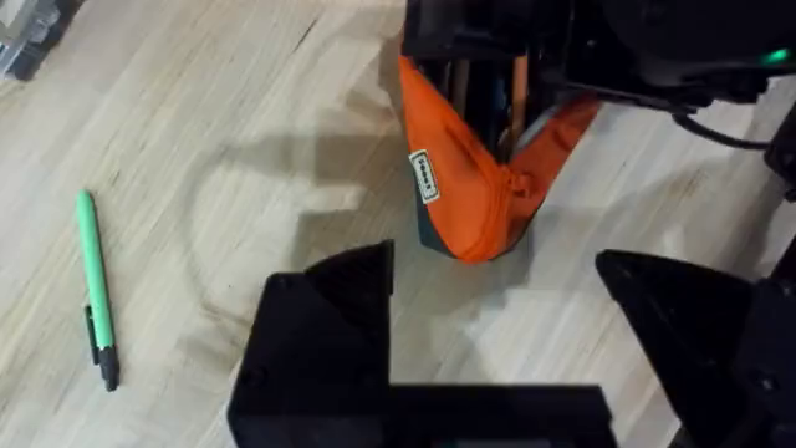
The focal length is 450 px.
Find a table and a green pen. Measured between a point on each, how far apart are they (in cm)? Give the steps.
Table: pixel (224, 112), depth ≈ 33.9 cm
Green pen: pixel (95, 285), depth ≈ 32.3 cm
Difference across the image ≈ 15.4 cm
Depth difference = 33.9 - 32.3 = 1.6 cm
Straight-line distance = √(difference across the image² + depth difference²) = √(15.4² + 1.6²) = 15.5 cm
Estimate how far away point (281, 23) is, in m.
0.34
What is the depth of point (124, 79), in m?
0.33
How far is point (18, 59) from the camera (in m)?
0.31
